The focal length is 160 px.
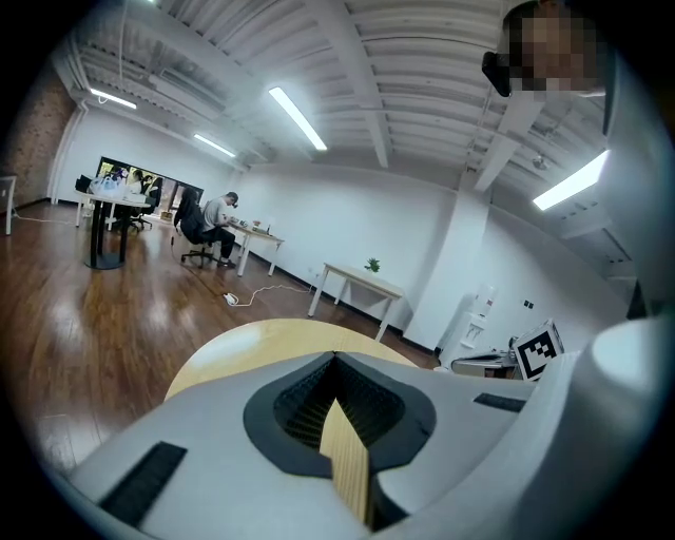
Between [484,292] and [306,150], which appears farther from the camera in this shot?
[306,150]

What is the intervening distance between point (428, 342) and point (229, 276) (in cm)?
300.7

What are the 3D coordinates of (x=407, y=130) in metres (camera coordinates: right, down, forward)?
(0.956, -1.890, 1.658)

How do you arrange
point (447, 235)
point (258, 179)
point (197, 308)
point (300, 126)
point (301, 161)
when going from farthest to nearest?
point (258, 179) → point (301, 161) → point (447, 235) → point (300, 126) → point (197, 308)

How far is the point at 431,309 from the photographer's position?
2.009 meters

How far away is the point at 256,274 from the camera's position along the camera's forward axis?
2582 mm

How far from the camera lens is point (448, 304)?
1918mm

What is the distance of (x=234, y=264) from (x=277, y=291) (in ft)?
3.413

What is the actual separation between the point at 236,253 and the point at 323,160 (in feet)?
8.938

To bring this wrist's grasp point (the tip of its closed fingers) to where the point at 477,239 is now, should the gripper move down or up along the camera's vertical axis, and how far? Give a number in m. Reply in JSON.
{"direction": "up", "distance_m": 0.457}

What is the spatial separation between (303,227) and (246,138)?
2728mm

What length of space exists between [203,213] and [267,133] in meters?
2.447

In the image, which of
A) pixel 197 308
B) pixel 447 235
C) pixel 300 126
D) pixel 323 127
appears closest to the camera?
pixel 197 308

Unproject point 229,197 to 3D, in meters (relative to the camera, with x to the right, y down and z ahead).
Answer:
(-1.613, -1.075, 2.017)

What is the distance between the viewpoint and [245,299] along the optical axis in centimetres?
167.9

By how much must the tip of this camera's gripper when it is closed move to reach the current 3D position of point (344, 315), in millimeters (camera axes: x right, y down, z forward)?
(101, 651, 2246)

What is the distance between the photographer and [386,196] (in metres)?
2.431

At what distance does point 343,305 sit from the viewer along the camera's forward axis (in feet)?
8.970

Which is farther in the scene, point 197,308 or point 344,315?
point 344,315

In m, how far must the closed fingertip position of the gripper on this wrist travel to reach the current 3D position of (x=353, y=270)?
2.026

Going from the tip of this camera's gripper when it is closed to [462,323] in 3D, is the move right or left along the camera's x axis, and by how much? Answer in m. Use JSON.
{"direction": "right", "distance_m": 1.709}

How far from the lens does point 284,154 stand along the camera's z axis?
3394 mm

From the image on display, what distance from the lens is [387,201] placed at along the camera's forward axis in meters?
2.426

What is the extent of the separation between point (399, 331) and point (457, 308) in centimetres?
95.1

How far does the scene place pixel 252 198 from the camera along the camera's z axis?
3.767 meters

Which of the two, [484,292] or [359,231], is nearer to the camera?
[484,292]

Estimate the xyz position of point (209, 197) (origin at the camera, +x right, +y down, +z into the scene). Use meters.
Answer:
(-3.953, -2.222, 3.935)
